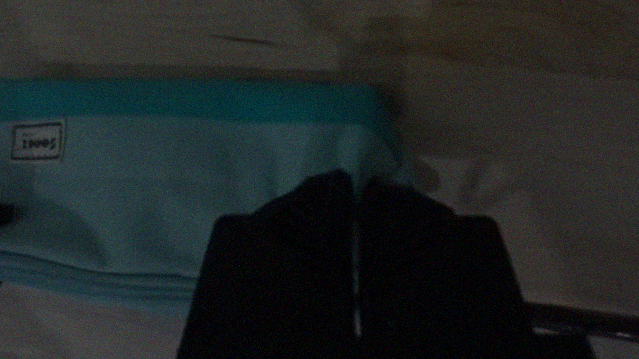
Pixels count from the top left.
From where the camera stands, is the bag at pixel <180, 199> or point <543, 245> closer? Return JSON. {"estimate": "bag at pixel <180, 199>"}
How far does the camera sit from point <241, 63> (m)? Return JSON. {"estimate_m": 0.246}
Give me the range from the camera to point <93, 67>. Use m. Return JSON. {"estimate_m": 0.271}
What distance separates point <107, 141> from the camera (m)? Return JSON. {"estimate_m": 0.241}
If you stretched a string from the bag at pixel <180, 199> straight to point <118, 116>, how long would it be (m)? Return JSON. {"estimate_m": 0.052}
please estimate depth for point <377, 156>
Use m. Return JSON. {"estimate_m": 0.219}
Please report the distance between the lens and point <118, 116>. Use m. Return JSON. {"estimate_m": 0.241}
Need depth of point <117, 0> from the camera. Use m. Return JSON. {"estimate_m": 0.243}
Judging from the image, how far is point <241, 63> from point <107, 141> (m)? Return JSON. {"estimate_m": 0.072}
